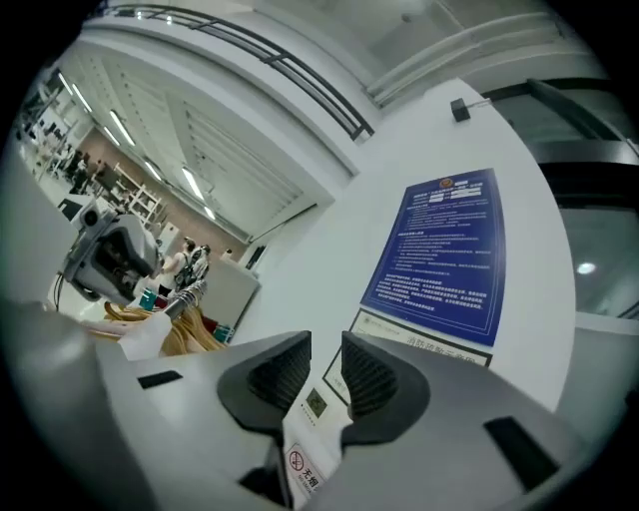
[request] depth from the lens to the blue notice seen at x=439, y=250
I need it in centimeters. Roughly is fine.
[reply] Approximately 29 centimetres.
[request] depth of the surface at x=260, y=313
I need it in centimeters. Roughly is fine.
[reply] Approximately 91 centimetres.
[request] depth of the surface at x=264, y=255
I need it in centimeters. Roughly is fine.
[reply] Approximately 205 centimetres.
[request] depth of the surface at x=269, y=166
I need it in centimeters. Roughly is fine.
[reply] Approximately 149 centimetres.
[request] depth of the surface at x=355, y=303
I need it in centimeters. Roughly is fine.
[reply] Approximately 40 centimetres.
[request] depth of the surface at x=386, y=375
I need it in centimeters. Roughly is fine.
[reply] Approximately 6 centimetres.
